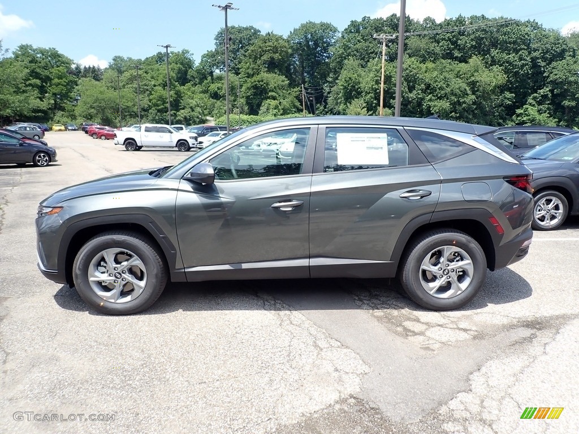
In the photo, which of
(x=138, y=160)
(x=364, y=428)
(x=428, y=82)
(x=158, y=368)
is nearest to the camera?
(x=364, y=428)

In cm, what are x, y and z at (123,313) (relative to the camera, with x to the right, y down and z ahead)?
(-152, 88, 412)

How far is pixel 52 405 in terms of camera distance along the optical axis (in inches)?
111

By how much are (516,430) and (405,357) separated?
0.94 metres

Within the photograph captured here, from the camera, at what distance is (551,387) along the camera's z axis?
9.78ft

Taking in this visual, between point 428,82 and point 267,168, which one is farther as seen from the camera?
point 428,82

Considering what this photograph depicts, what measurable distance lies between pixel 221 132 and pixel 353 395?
35.8 meters

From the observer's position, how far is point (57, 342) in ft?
12.0

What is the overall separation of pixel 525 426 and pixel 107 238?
3443 mm

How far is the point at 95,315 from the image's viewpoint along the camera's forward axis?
13.7 ft

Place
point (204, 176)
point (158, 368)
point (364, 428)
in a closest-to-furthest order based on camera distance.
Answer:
point (364, 428) → point (158, 368) → point (204, 176)

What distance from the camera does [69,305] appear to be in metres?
4.41

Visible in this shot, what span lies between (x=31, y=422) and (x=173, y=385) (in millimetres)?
830

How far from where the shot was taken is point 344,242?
4.06 m

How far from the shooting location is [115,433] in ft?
8.39

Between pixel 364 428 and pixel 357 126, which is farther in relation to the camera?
pixel 357 126

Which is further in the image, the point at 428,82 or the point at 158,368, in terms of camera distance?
the point at 428,82

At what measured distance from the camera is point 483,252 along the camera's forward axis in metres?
4.18

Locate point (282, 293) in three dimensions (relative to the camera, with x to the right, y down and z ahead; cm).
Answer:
(-7, 79, 471)

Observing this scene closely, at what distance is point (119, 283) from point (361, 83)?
6359cm

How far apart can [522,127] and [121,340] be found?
38.6 feet

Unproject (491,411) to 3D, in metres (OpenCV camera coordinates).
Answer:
(1.23, 1.18, 2.75)

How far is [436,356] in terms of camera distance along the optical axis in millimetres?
3414
